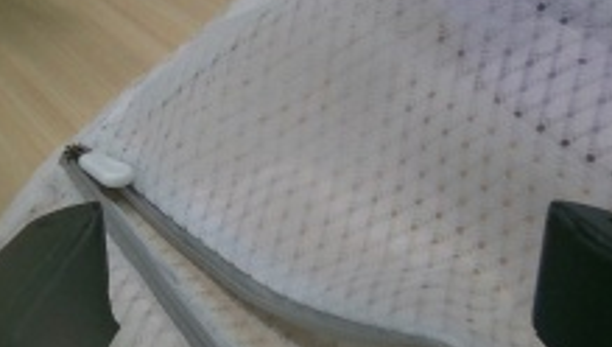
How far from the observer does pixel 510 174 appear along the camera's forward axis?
161mm

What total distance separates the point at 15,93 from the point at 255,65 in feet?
0.320

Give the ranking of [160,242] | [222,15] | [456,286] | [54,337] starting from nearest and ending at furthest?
[54,337]
[456,286]
[160,242]
[222,15]

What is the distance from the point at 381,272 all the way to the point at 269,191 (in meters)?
0.042

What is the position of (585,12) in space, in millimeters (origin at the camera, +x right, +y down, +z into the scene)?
(74, -42, 167)

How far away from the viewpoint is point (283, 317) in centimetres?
15.4

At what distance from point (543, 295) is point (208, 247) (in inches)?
3.99

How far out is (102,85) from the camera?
22.2cm

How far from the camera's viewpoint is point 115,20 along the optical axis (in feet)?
0.787

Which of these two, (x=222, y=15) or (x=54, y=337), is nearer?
(x=54, y=337)

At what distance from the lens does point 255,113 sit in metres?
0.195

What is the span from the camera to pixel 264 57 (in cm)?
20.3

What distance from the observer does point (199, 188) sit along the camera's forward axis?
186mm

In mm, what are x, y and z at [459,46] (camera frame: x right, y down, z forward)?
(44, -36, 179)

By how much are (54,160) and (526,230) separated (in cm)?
15.1

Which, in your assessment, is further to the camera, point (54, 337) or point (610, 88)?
point (610, 88)

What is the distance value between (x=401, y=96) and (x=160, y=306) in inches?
3.58

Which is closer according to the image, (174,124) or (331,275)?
(331,275)

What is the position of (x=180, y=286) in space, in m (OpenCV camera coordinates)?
(-0.036, 0.032, 0.169)

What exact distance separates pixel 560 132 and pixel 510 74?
0.022 m

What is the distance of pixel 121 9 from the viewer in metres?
0.243

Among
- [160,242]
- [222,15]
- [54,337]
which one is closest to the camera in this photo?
[54,337]

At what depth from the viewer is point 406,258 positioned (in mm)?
162
